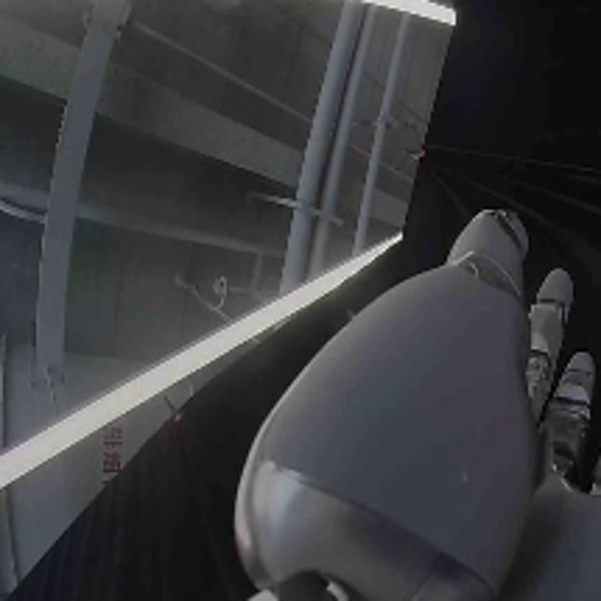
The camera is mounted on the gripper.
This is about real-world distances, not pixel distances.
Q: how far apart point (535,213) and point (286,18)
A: approx 205 centimetres
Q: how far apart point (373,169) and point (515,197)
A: approx 155 centimetres
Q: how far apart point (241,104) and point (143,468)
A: approx 189 centimetres
